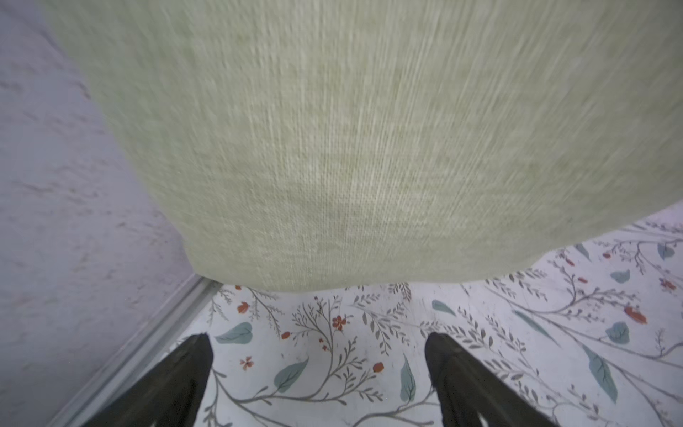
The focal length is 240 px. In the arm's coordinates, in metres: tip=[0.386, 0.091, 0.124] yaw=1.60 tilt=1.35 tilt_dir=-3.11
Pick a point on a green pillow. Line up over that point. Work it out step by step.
Green pillow: at (332, 147)
Where the gripper would land: (327, 420)
Offset right in the picture ≈ 0.001 m
Offset up in the picture ≈ 0.049 m
Picture right, in the arm's axes = (cos(yaw), sin(yaw)) = (cos(1.60), sin(1.60)) = (-0.029, 1.000)
Picture up, in the arm's axes = (-sin(yaw), cos(yaw)) = (-1.000, -0.029)
Move = offset right * picture right + offset up * picture up = 0.001 * (-0.029, 1.000) + 0.049 * (-1.000, -0.029) = (-0.049, 0.000) m
Goal = tip + move = (0.386, 0.091) + (-0.049, 0.000) = (0.337, 0.091) m
Distance to move = sqrt((-0.049)^2 + 0.000^2) = 0.049 m
Already lined up (within 0.02 m)? 0.049 >= 0.02, so no
